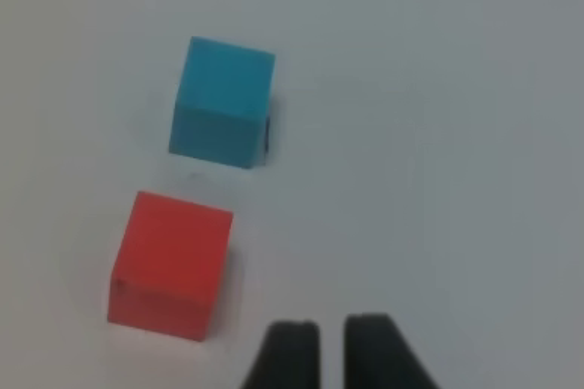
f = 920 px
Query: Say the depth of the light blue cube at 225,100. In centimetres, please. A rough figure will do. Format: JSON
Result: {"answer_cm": 41}
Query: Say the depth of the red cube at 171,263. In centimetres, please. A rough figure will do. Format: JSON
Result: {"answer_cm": 36}
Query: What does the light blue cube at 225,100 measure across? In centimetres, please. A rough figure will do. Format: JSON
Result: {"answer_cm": 4}
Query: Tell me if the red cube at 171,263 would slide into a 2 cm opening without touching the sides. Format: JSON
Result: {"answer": false}
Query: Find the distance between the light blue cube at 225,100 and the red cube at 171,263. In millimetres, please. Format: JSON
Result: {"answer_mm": 87}
